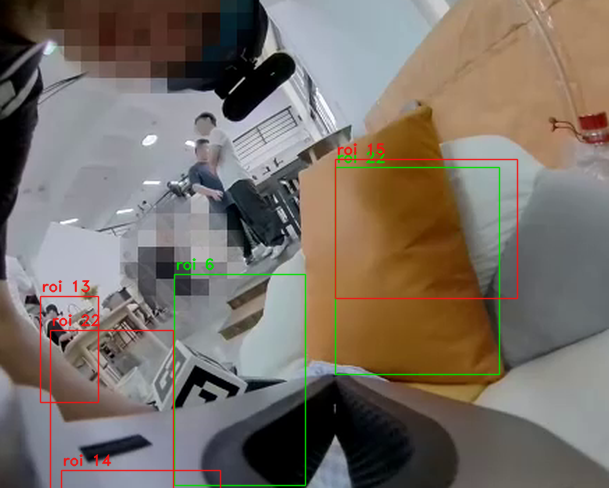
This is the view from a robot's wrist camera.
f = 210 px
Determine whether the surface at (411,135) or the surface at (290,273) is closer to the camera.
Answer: the surface at (411,135)
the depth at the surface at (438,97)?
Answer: 76.9 centimetres
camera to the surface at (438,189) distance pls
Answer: 31.0 centimetres
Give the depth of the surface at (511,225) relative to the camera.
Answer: 25.7 centimetres
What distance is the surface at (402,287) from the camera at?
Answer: 27.6 centimetres
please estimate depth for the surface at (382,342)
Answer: 28.6 centimetres
